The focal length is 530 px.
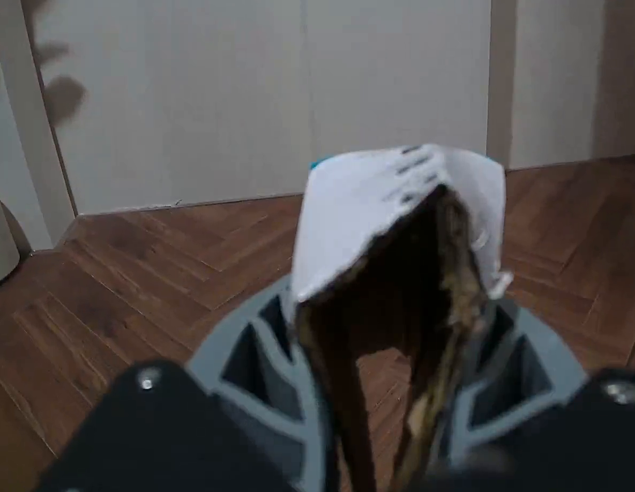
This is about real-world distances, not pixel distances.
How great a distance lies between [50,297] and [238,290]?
18.94 inches

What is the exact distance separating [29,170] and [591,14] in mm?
1744

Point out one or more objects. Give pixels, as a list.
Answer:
- small torn cardboard box [400,219]

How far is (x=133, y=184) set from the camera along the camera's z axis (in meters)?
1.69

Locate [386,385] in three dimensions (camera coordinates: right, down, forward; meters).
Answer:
(0.125, 0.265, 1.016)

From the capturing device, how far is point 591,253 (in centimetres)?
127.6

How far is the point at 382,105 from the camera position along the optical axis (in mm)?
1393

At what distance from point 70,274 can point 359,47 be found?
3.192ft

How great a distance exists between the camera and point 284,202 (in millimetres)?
1674

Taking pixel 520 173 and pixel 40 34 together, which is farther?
pixel 520 173

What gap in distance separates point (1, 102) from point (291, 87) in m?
0.79

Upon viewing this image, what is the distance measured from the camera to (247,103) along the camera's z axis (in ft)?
5.13

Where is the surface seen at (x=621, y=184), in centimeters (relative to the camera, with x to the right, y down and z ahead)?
(96.7, -16.7, 154.5)

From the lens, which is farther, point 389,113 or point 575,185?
point 575,185

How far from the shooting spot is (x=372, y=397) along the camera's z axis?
3.268 ft

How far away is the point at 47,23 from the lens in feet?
4.64

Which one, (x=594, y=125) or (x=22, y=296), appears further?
(x=594, y=125)

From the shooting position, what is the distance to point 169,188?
1703mm
